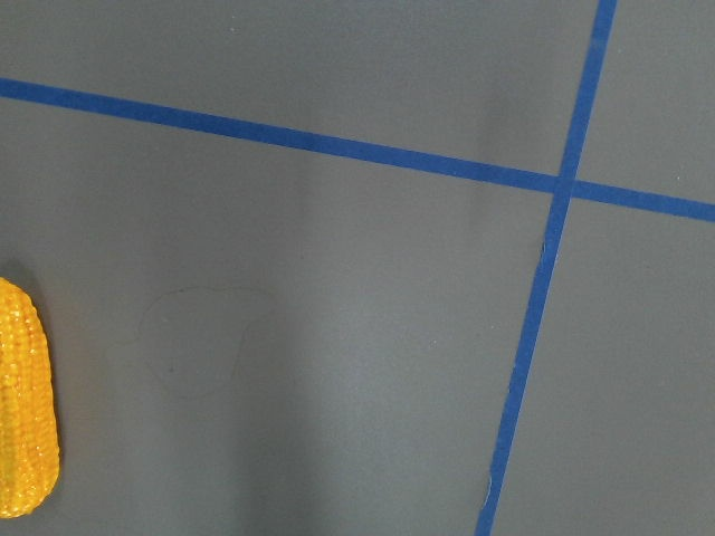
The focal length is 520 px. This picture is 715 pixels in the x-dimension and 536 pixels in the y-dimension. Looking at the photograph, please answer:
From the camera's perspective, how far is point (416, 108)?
28.7 centimetres

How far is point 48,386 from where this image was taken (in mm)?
299

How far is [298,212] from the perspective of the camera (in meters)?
0.296

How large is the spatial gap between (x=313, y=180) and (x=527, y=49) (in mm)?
138

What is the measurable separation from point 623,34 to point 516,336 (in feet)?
0.587

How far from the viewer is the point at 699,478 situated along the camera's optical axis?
326 mm

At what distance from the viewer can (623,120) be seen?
289 millimetres

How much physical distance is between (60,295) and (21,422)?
0.072m

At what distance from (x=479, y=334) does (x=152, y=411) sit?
20.5cm

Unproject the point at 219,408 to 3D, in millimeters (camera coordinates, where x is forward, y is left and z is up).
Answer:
(316, 85, -87)

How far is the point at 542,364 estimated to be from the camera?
0.313 m

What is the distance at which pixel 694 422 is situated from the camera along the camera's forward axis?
0.320 meters

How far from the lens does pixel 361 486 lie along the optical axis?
1.069ft

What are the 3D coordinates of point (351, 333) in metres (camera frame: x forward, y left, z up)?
(0.309, 0.004, -0.040)

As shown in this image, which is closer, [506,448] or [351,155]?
[351,155]

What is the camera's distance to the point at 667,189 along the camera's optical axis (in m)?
0.296

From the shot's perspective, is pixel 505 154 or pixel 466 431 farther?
pixel 466 431

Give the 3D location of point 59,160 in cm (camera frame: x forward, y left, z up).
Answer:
(29.0, 16.8, 6.0)

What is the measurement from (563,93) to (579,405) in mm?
186

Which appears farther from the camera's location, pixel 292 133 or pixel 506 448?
pixel 506 448

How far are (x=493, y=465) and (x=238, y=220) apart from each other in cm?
21.8
